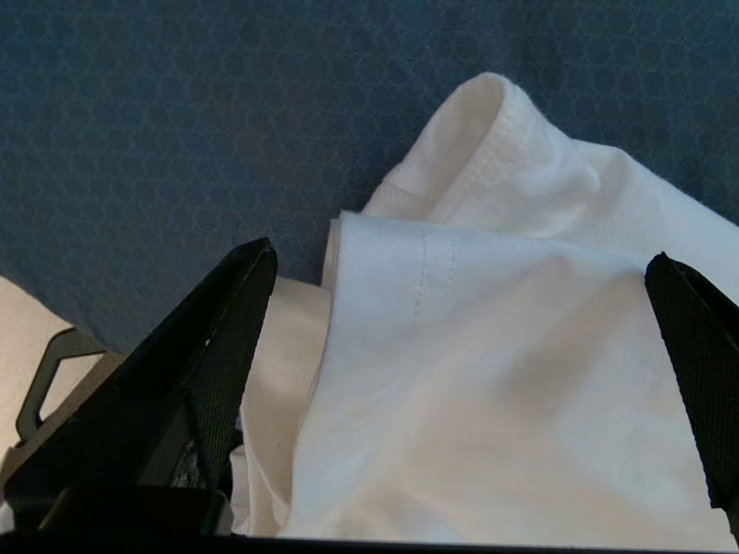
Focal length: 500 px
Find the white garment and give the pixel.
(479, 362)
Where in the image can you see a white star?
not in this picture
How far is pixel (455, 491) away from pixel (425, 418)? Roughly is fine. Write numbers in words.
three centimetres
